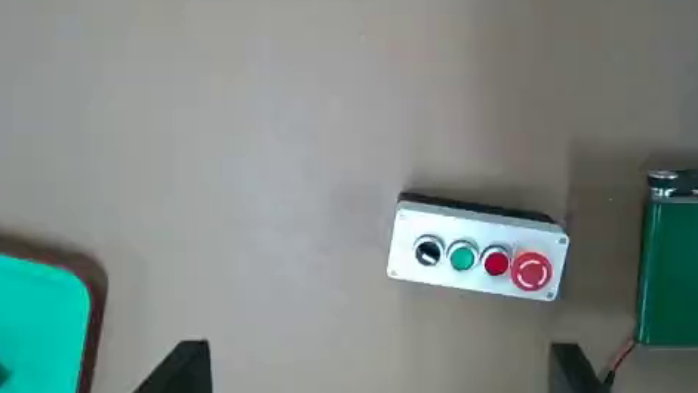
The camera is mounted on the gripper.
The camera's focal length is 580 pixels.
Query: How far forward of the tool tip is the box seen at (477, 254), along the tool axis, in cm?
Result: 39.0
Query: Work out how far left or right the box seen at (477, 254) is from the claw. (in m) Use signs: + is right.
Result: 0.062
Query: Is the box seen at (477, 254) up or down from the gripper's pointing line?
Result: down
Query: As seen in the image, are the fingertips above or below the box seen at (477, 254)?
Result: below
